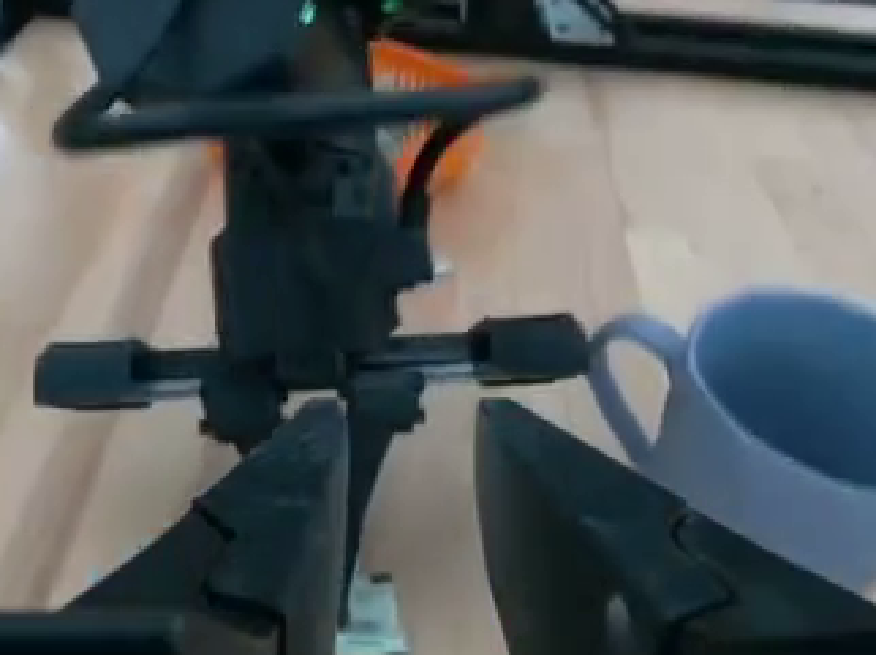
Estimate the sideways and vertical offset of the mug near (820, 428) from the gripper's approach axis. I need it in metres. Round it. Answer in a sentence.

To center the mug near (820, 428) on the tool axis, the gripper moves 0.16m to the right and 0.09m down.

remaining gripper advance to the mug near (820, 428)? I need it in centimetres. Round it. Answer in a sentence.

The forward offset of the mug near (820, 428) from the gripper's fingertips along the approach axis is 17cm.

